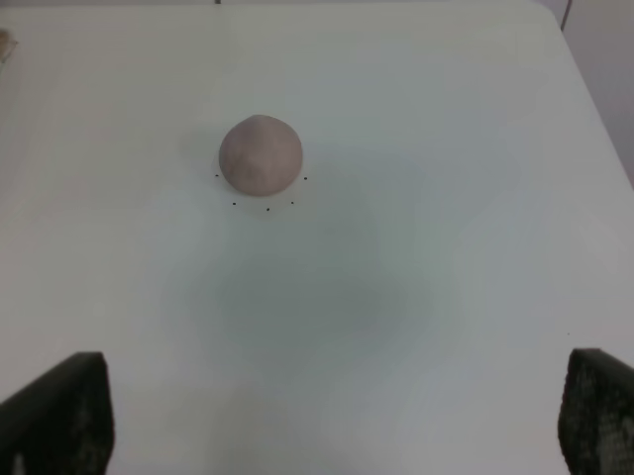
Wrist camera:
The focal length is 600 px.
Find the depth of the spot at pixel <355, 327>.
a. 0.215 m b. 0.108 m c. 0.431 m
c.
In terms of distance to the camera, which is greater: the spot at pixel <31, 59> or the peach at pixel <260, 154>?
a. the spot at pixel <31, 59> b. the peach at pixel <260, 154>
a.
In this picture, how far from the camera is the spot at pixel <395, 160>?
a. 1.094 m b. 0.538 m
b.
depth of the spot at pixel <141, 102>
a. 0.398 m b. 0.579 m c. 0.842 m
b.
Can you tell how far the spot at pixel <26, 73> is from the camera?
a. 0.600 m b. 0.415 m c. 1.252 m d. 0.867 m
a.
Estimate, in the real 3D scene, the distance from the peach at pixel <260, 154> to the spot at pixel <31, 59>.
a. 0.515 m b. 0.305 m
b.
